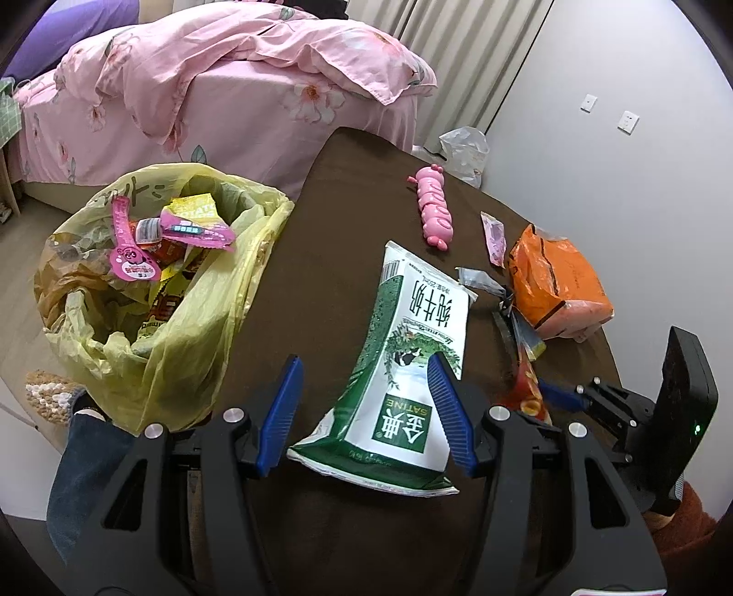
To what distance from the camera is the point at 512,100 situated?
144.8 centimetres

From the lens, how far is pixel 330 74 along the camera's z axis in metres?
0.337

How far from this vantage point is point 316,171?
0.285 metres

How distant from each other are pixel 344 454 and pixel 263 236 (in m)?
0.159

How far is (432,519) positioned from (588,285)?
10.99 inches

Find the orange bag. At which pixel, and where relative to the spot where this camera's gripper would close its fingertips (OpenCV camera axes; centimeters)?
(558, 284), offset (19.7, -4.3, 10.5)

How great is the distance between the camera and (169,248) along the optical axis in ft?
0.647

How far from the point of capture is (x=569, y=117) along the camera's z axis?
33.94 inches

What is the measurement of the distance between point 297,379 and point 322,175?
24.0cm

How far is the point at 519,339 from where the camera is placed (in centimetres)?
21.9

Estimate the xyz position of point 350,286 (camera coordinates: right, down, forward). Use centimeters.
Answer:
(-0.9, -0.5, 20.3)

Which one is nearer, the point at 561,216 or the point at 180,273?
the point at 180,273

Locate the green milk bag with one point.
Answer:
(407, 362)

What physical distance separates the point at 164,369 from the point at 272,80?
1.497 feet

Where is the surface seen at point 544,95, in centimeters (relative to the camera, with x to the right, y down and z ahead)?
(104.1, -113.8, 105.7)

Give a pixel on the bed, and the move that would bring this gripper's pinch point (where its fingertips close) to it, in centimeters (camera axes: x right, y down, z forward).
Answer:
(220, 92), offset (-25.6, -39.5, 22.9)

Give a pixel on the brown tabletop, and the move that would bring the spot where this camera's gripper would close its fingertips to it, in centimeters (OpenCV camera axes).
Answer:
(348,193), offset (-1.5, -13.8, 14.8)

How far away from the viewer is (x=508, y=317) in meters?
0.239

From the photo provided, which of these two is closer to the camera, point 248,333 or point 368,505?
point 368,505

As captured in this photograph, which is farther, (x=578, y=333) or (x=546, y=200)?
(x=546, y=200)

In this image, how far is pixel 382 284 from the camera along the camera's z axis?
0.181 metres
